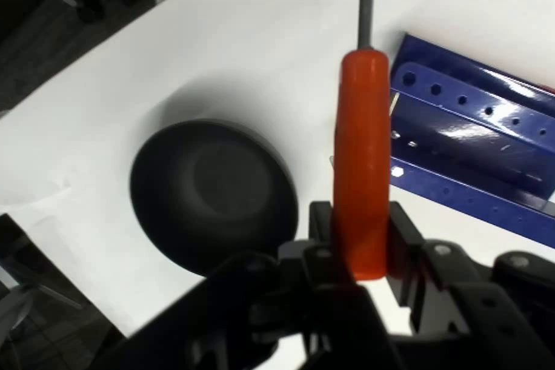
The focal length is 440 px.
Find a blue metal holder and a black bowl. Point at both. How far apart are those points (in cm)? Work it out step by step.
Blue metal holder: pixel (455, 123), depth ~ 41.5 cm
Black bowl: pixel (213, 193), depth ~ 53.5 cm
Gap across the image ~ 25.3 cm
Depth gap = 53.5 - 41.5 = 12.0 cm
Straight-line distance = sqrt(gap across the image**2 + depth gap**2) = sqrt(25.3**2 + 12.0**2) = 28.0 cm
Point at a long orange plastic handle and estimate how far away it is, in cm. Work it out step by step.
Location: (361, 153)
Edges: (333, 163), (389, 164)
Apparent span = sqrt((389 - 333)**2 + (164 - 163)**2) = 56 px
Physical span ~ 1.9 cm
Distance = focal length * physical span / apparent span = 440 * 1.9 / 56 = 14.9 cm
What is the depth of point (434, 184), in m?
0.409
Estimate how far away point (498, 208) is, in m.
0.404
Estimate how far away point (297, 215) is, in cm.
49.3
